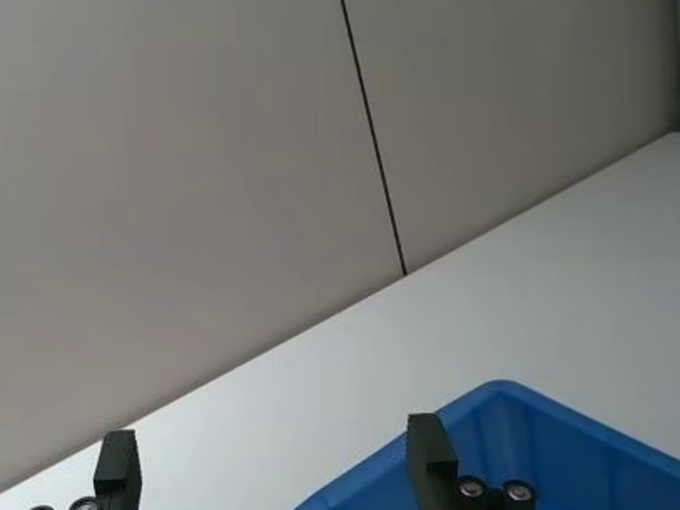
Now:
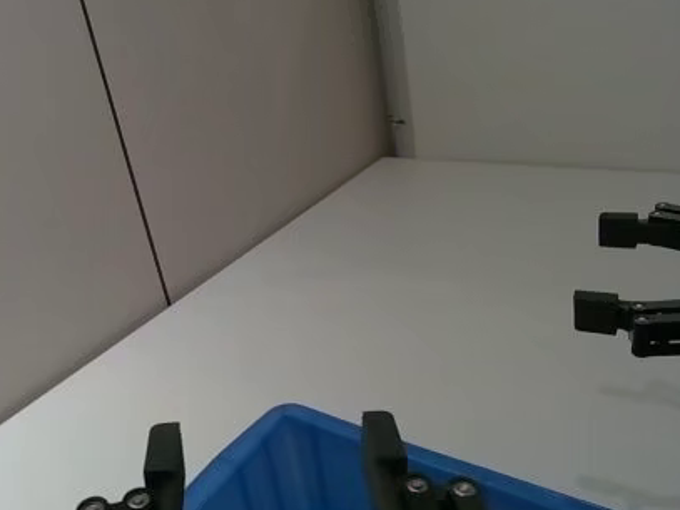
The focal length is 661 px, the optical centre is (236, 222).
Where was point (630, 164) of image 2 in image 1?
out of view
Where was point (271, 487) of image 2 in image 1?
[479, 459]
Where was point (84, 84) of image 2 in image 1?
[332, 55]
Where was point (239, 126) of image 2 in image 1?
[494, 96]
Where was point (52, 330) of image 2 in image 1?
[290, 286]
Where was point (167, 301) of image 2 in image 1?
[403, 272]
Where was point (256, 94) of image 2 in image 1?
[515, 62]
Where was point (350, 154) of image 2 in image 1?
[628, 128]
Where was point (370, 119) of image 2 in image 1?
[658, 88]
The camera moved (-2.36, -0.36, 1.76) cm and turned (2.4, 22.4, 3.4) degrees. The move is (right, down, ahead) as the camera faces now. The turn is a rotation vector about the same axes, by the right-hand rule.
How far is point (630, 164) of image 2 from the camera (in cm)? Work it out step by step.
Match in image 1: out of view, so can't triangulate
Depth ~ 70.5 cm
